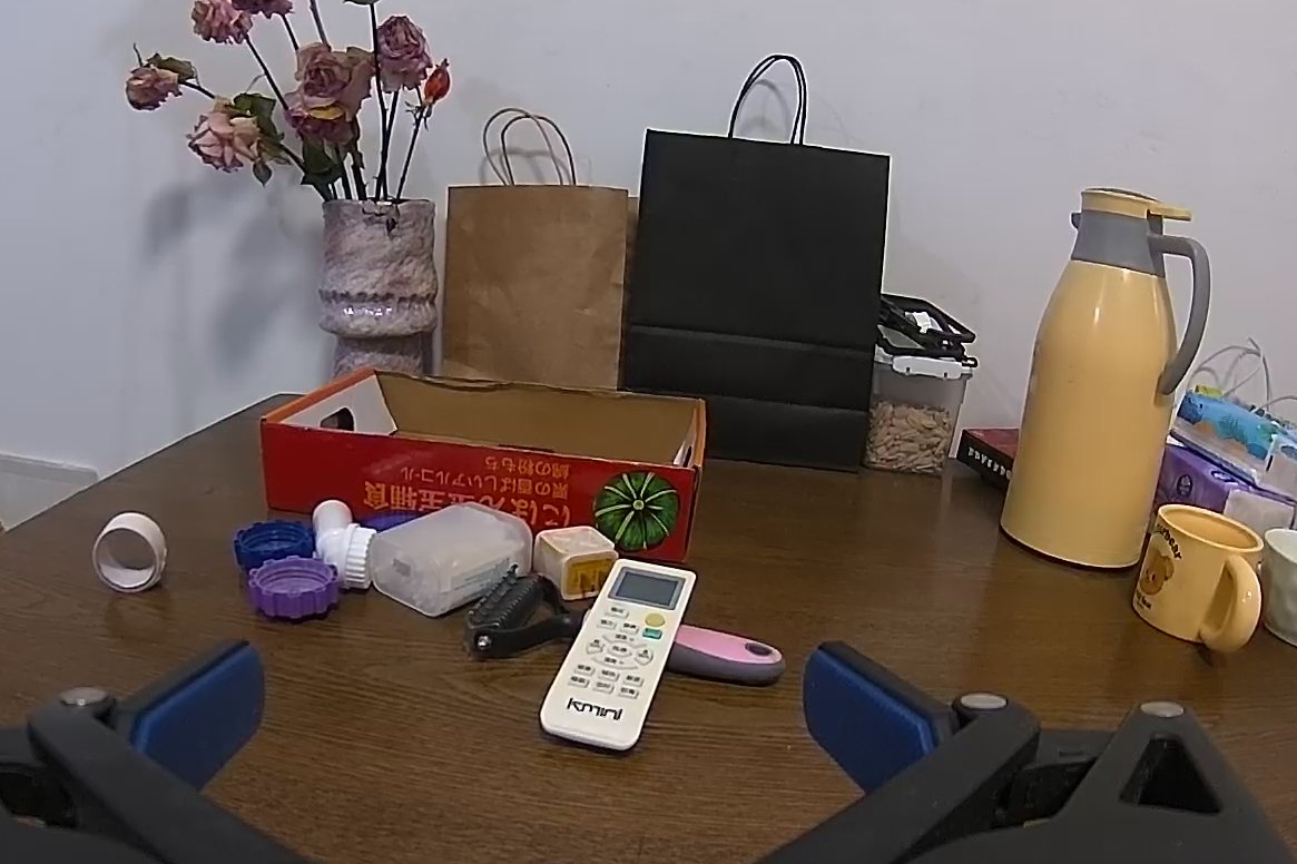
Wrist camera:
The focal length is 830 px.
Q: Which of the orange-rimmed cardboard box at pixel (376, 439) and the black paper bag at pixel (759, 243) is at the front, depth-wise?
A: The orange-rimmed cardboard box
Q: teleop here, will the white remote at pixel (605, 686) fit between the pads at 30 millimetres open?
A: No
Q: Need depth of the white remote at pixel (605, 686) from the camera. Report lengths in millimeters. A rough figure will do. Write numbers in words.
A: Three hundred seventy-nine millimetres
